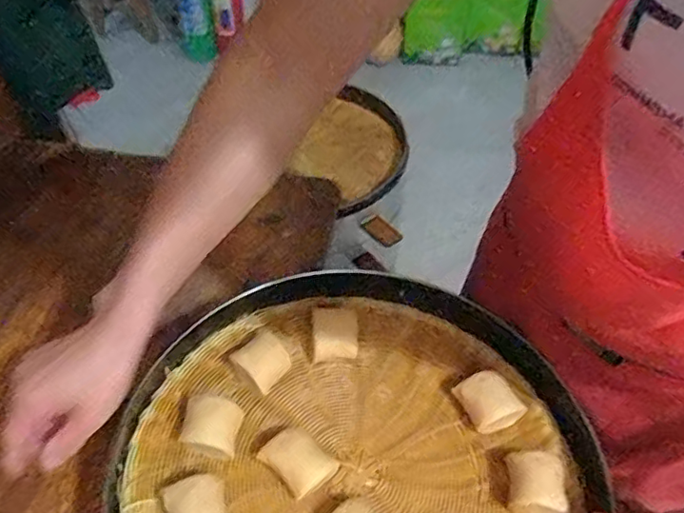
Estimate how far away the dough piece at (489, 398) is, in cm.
59.1
